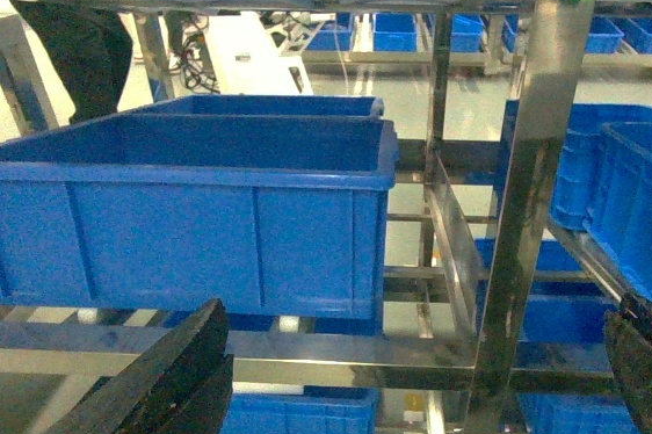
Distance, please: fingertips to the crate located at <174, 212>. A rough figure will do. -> Approximately 17 in.
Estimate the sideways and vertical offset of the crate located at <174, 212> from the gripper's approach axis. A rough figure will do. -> Left 9 in / down 7 in.
